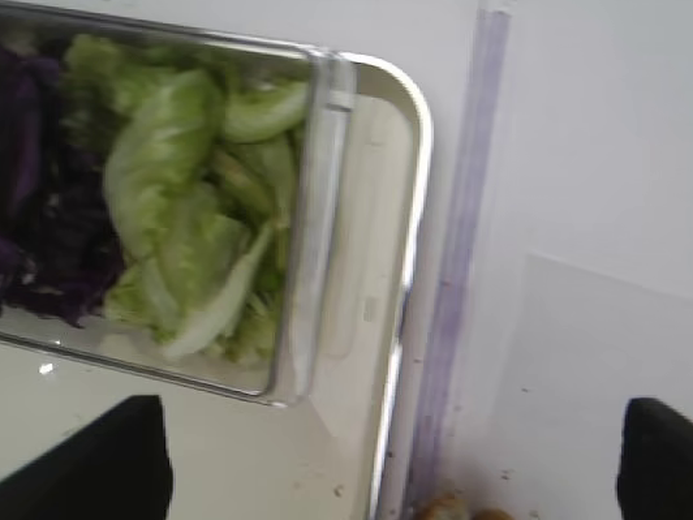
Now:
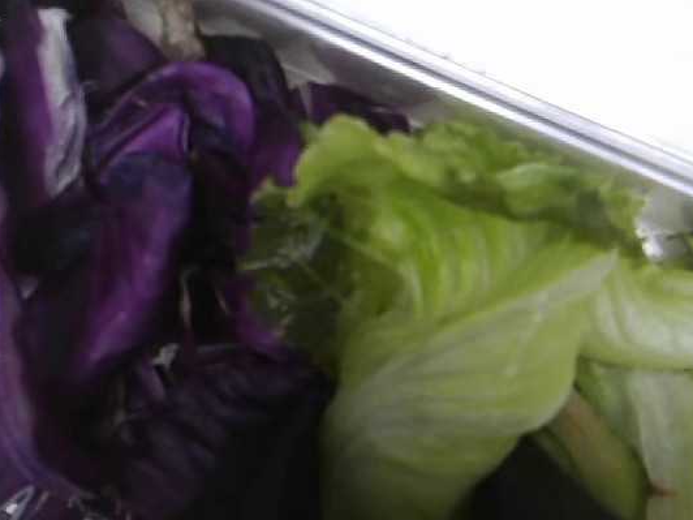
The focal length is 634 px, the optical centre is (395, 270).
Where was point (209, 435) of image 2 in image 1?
[73, 224]
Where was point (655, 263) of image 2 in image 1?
[257, 91]
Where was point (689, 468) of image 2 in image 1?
[286, 176]
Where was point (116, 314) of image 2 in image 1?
[18, 176]
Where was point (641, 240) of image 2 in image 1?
[251, 83]
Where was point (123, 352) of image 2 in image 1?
[26, 195]
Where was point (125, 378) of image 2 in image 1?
[33, 214]
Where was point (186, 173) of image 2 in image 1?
[35, 101]
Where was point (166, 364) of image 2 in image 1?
[50, 202]
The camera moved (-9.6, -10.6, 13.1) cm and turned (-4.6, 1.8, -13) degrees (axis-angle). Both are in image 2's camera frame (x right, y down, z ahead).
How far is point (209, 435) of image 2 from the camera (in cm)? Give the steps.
Match in image 1: (73, 224)
Lens distortion: small
Without the rotation = (73, 224) rotated by (4.6, -1.8, 13) degrees = (68, 96)
Parallax in y = 96 - 435 = -339 px
Pixels from centre = 96 - 270 = -174 px
Depth = (focal length * move down - pixels from centre * move ahead) / parallax = (634 * (-10.6) - (-174) * 13.1) / (-339) = (-6720.4 - (-2279.4)) / (-339) = -4441 / (-339) = 13.1 cm
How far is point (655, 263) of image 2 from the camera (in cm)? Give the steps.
Match in image 1: (257, 91)
Lens distortion: small
Without the rotation = (257, 91) rotated by (4.6, -1.8, 13) degrees = (283, 4)
Parallax in x = 283 - 655 = -372 px
Pixels from centre = 283 - 395 = -112 px
Depth = (focal length * move right - pixels from centre * move ahead) / parallax = (634 * (-9.6) - (-112) * 13.1) / (-372) = (-6086.4 - (-1467.2)) / (-372) = -4619.2 / (-372) = 12.4 cm
